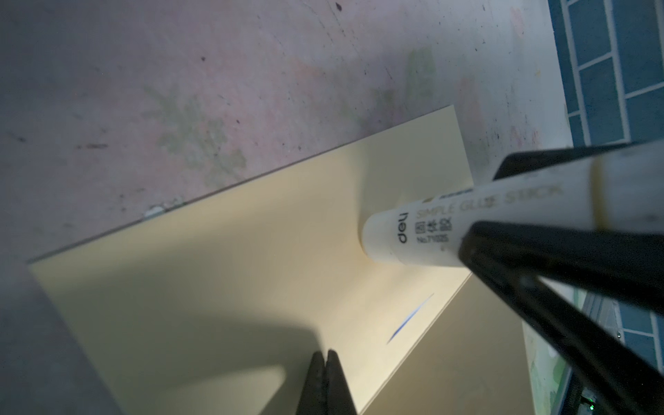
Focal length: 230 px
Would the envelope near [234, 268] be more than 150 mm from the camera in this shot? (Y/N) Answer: N.
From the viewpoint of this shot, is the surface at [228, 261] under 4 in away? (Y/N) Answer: Y.
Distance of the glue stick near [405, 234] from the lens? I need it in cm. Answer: The camera is 8.8 cm from the glue stick near [405, 234].
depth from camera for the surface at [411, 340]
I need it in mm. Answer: Around 130 mm.
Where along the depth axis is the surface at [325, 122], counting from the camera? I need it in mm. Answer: The depth is 109 mm.
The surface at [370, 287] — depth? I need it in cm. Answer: Roughly 11.5 cm.
